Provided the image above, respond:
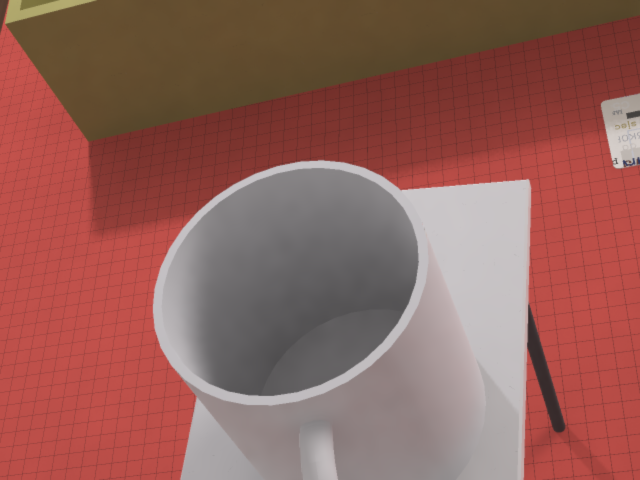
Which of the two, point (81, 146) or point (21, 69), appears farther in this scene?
point (21, 69)

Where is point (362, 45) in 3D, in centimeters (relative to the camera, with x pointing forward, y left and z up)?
(77.6, -2.8, 12.8)

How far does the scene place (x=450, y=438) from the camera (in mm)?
393

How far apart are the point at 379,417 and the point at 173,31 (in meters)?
0.461

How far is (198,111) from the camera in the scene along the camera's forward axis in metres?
0.823

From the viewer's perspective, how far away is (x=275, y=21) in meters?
0.757

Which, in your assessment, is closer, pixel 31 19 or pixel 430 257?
pixel 430 257

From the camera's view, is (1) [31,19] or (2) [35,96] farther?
(2) [35,96]

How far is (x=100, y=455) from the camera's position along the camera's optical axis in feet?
2.260

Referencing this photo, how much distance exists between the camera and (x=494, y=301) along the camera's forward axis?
447 mm

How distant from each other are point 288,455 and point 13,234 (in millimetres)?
496

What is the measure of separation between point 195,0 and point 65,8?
0.083 m

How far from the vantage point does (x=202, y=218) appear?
388 mm

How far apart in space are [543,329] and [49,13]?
14.38 inches

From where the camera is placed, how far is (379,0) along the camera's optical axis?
74.5 centimetres

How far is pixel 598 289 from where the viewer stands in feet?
2.146

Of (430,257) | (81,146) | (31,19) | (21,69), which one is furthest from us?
(21,69)

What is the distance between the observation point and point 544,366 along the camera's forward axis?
21.99 inches

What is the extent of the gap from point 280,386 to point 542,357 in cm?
15.8

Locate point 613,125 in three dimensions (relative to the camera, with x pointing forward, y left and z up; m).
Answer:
(0.714, -0.178, 0.069)

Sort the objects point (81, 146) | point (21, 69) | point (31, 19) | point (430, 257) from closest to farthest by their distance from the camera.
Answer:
1. point (430, 257)
2. point (31, 19)
3. point (81, 146)
4. point (21, 69)

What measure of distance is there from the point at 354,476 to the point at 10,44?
0.658 m

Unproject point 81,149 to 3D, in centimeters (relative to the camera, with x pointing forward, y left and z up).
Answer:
(84.4, 17.1, 6.5)
